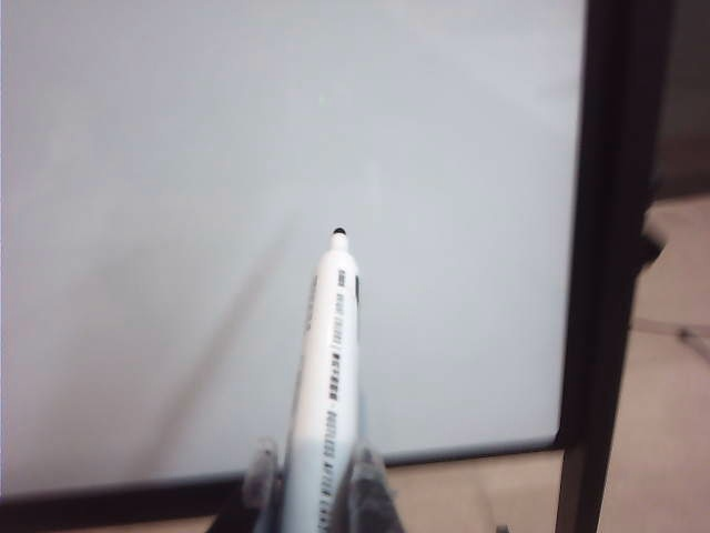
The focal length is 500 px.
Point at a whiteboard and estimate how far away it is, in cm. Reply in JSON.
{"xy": [222, 168], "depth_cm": 28.8}
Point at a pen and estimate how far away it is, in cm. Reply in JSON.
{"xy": [327, 366], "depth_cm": 12.3}
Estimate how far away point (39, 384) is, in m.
0.36
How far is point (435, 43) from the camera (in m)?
0.26
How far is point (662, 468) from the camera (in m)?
1.13
